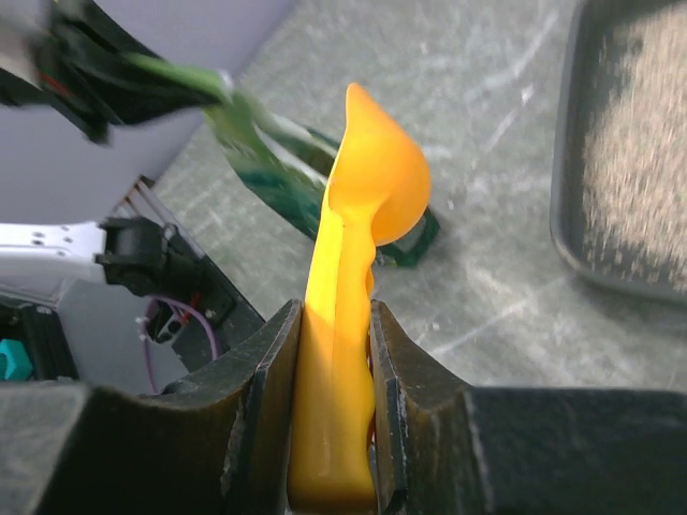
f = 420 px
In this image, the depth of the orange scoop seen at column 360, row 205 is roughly 16.6 cm.
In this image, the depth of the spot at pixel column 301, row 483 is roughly 9.7 cm.
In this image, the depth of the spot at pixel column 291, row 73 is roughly 71.5 cm.
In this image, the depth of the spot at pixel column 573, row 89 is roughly 41.8 cm.
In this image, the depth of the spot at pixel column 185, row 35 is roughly 71.9 cm.
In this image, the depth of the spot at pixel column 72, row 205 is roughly 74.8 cm.
